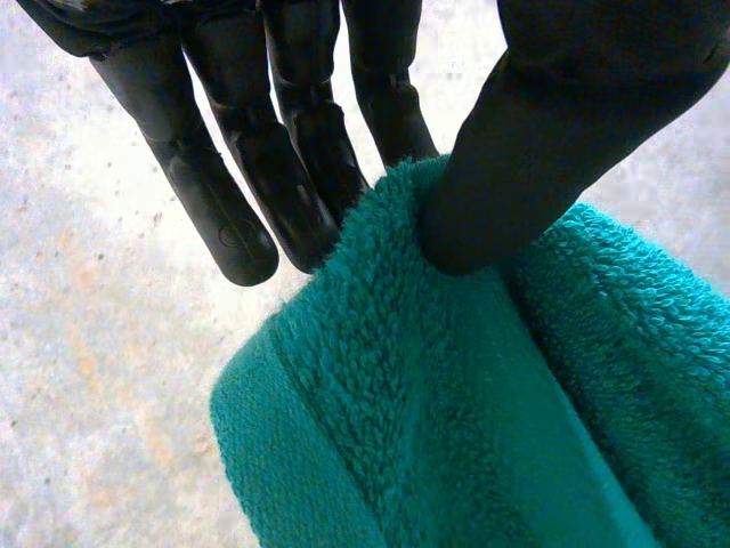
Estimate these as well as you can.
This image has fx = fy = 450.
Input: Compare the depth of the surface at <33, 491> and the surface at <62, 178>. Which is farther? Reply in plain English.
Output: The surface at <62, 178>, by depth.
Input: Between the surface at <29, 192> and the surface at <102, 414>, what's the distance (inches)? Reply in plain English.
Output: It's about 14.2 inches.
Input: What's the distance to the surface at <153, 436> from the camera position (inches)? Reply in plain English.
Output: I'd say 25.4 inches.
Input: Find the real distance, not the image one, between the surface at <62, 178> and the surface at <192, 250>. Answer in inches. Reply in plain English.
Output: ~9.0 inches
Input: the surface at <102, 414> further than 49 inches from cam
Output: no
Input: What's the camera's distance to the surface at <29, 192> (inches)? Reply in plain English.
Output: 26.9 inches from the camera.
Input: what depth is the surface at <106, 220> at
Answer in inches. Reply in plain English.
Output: Estimated at 27.6 inches.
